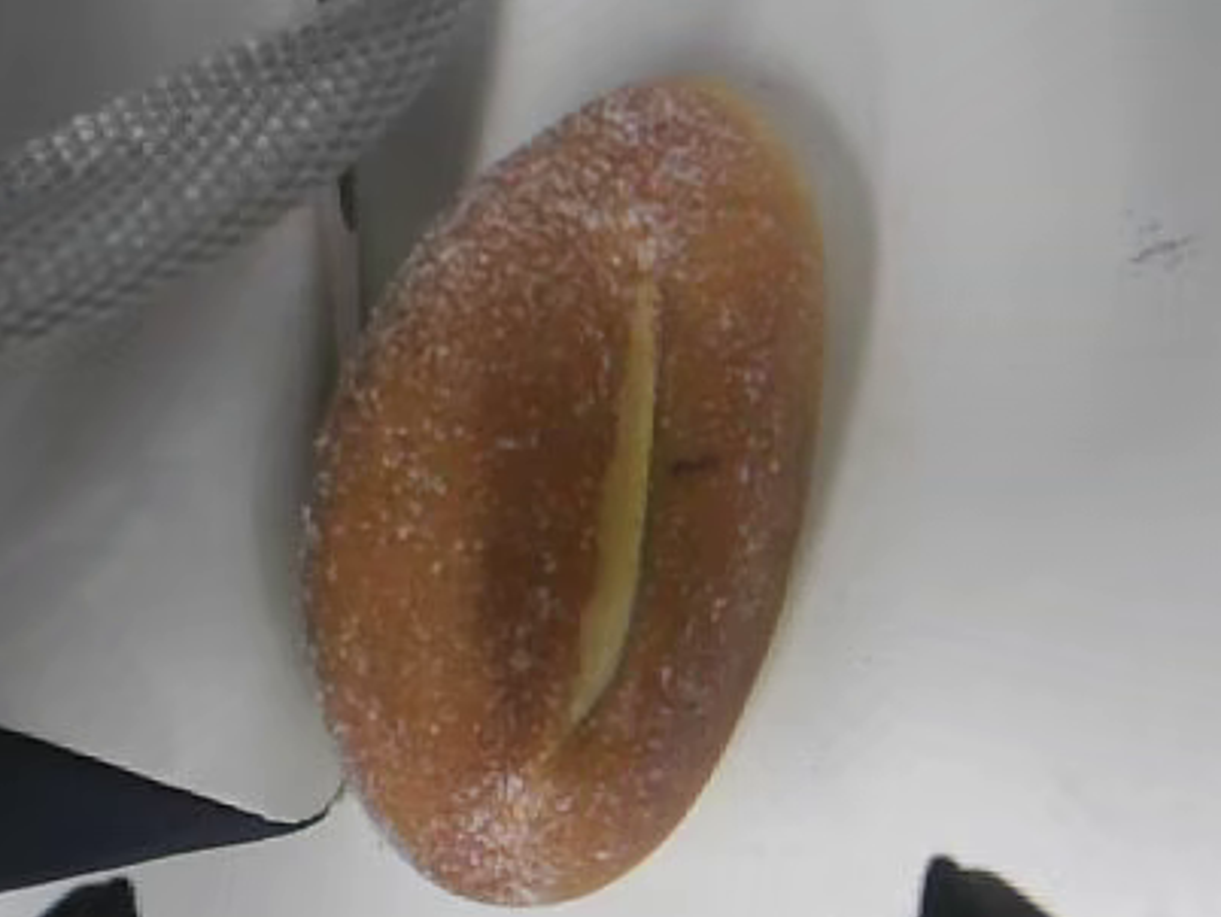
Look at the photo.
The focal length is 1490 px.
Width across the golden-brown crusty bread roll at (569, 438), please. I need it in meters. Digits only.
0.063
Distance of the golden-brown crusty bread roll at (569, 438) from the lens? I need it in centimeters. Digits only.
18.0
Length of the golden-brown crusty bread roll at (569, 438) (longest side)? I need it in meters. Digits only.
0.111
